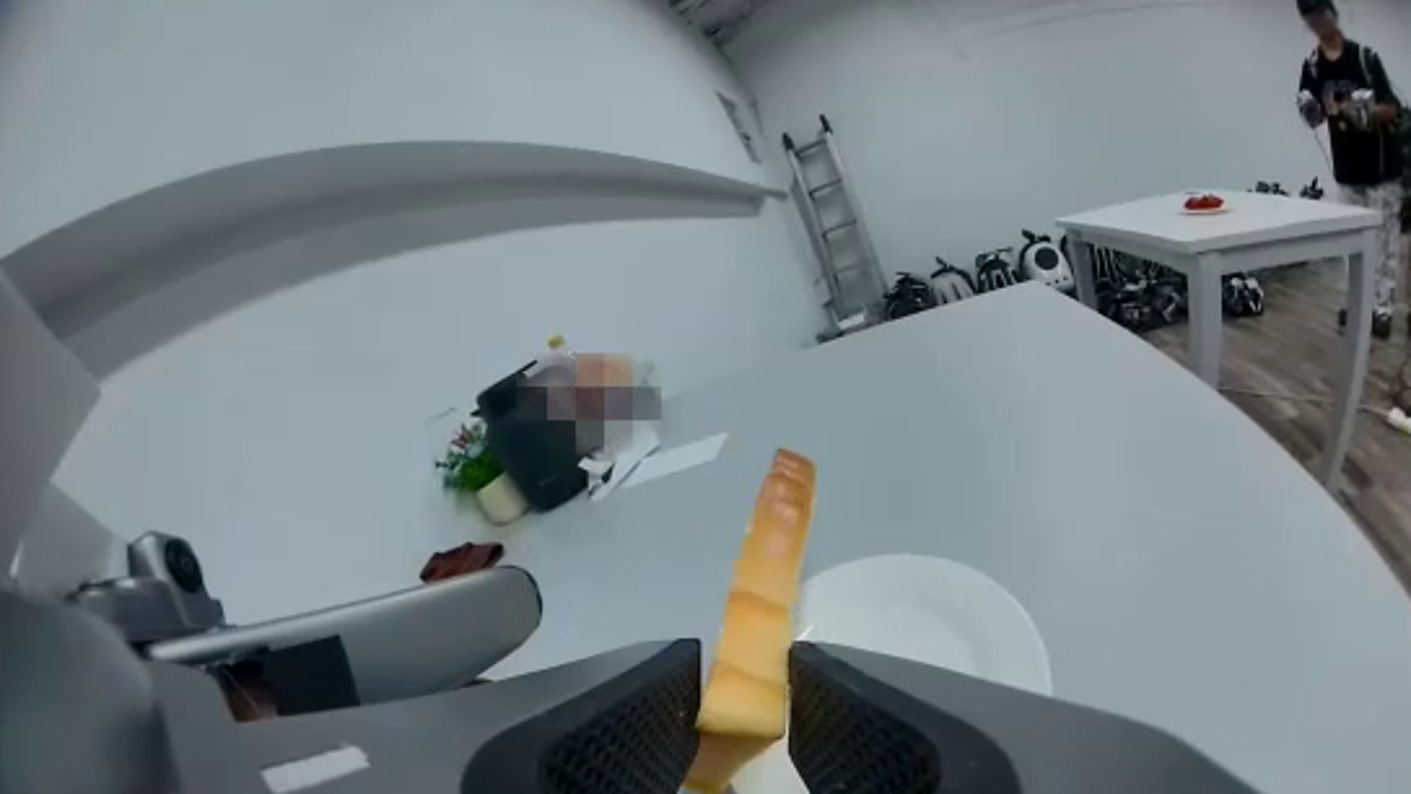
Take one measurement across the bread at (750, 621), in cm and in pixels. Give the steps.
Real size ≈ 2.1 cm
Endpoints: (724, 615), (792, 632)
Apparent size = √((792 − 724)² + (632 − 615)²) = 70 px
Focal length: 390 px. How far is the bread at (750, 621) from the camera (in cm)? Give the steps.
Distance = focal length × real size ÷ apparent size = 390 × 2.1 ÷ 70 = 11.7 cm
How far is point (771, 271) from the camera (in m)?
2.33
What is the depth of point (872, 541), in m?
0.24
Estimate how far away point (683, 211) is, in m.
1.56
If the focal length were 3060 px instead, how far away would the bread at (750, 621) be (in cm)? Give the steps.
Distance = focal length × real size ÷ apparent size = 3060 × 2.1 ÷ 70 = 91.8 cm
